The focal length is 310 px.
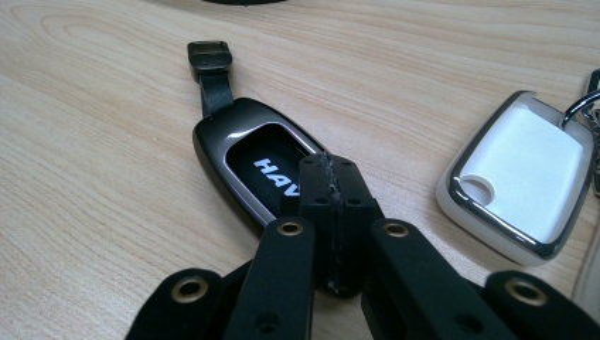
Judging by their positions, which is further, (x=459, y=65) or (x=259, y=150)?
(x=459, y=65)

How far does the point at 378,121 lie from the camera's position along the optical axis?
140 mm

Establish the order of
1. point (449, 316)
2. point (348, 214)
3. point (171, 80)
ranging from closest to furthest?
point (449, 316)
point (348, 214)
point (171, 80)

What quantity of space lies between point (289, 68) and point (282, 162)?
0.250 feet

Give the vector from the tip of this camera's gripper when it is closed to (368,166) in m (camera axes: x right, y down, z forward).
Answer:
(0.020, -0.008, 0.016)

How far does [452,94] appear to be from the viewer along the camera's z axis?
14.7 centimetres

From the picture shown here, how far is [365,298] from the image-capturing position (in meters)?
0.076

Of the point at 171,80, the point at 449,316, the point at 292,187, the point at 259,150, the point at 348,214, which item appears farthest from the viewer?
the point at 171,80

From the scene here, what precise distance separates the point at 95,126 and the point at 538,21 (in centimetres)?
24.3

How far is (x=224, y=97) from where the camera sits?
0.131 meters

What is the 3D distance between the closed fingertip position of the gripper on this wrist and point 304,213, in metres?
0.036

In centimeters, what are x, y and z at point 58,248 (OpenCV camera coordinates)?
(-9.1, 3.0, 11.5)

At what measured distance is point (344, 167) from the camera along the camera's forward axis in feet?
0.305

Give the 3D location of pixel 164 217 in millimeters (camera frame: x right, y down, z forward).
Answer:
(-53, 19, 120)

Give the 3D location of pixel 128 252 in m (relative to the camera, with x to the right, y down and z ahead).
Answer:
(-0.063, 0.031, 0.113)

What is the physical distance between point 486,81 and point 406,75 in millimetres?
38

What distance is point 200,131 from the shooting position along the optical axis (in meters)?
0.119

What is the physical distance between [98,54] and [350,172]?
169 millimetres

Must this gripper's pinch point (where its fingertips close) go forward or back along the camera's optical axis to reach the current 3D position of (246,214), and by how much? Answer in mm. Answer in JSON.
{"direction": "back", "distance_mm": 17}

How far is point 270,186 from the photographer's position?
99mm

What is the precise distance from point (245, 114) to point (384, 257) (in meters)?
0.082

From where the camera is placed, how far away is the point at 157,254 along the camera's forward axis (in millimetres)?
113

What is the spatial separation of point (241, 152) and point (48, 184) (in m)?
0.086

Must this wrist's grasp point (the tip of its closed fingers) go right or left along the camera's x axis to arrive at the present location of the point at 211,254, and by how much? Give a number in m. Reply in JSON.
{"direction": "left", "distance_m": 0.041}

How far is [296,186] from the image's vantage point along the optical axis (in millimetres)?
97

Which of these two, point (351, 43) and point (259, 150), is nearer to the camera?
point (259, 150)
